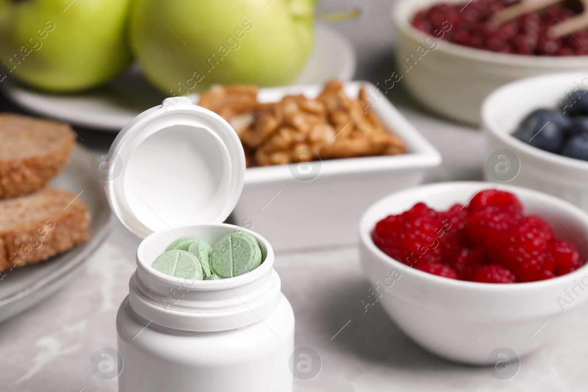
(1) How far is the white square dish at (x=330, y=181) from me, looking through this camera? Reply in plain English.
Solution: Approximately 40.6 cm.
(2) How far is the blueberry at (x=543, y=129) from me, looking through this camera? Reply in plain English.
Solution: Approximately 42.1 cm.
(3) How far is the white ceramic plate at (x=145, y=95) from me, looking through this camera? Reply in plain English.
Solution: Approximately 51.1 cm.
(4) How far is the red raspberry at (x=410, y=235) from me, looking through this camera? Reply in plain English.
Solution: Approximately 35.3 cm.
